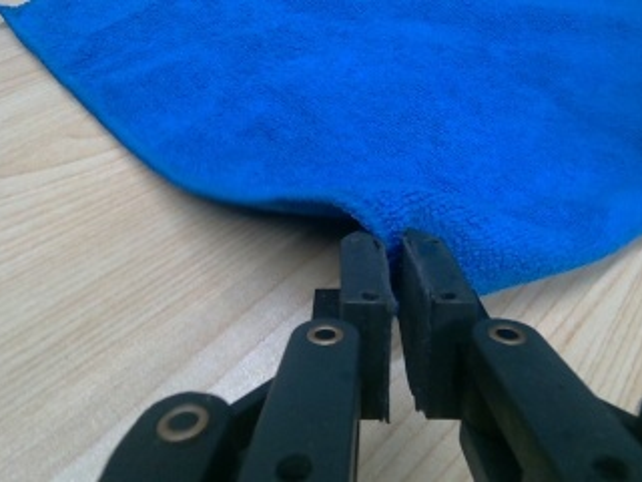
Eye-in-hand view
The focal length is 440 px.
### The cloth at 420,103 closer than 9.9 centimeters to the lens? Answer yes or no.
No

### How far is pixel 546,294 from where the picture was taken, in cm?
Approximately 13.9 centimeters

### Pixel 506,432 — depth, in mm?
Approximately 58 millimeters

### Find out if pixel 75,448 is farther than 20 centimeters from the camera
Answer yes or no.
No

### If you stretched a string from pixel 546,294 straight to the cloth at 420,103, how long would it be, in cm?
Approximately 9.2 centimeters

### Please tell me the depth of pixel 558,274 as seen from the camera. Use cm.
Approximately 14.2 centimeters

